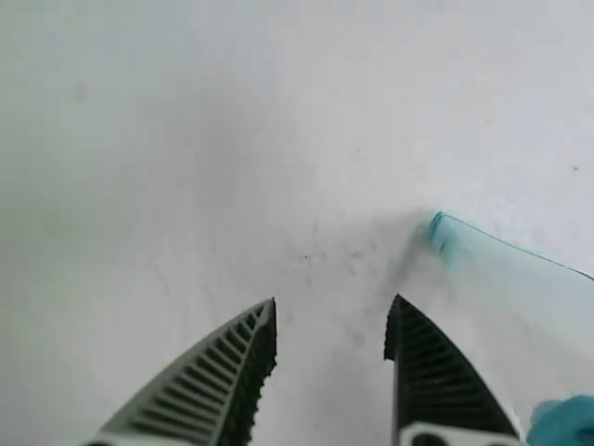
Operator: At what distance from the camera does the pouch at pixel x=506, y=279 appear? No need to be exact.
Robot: ~34 cm
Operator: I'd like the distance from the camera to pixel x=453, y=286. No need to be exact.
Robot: ~33 cm
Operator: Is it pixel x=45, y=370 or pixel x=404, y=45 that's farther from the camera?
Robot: pixel x=404, y=45
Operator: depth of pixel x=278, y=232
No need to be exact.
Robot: ~34 cm
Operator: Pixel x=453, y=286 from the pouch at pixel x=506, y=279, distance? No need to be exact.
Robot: ~4 cm
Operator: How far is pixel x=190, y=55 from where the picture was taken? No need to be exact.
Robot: ~38 cm
